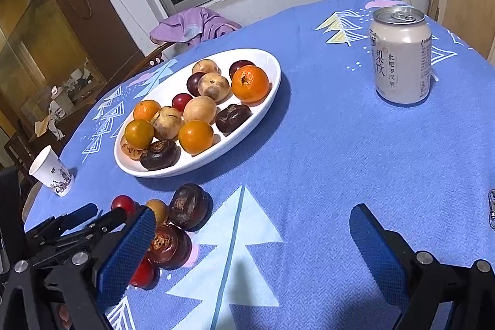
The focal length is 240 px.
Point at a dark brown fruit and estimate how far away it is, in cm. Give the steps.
Location: (233, 116)
Opposite edges: (218, 128), (246, 105)
Size in the image = sqrt((246 - 218)^2 + (128 - 105)^2) = 36 px
True size: about 4.0 cm
Distance = focal length * true size / size in the image = 240 * 4.0 / 36 = 26.7 cm
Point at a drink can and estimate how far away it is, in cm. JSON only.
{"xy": [400, 32], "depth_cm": 16.8}
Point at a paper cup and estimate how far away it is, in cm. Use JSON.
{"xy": [47, 168], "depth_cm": 31.9}
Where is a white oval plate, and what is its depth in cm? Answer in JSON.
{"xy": [266, 61], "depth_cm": 32.5}
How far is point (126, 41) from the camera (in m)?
1.276
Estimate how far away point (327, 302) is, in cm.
12.9
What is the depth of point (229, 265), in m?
0.175
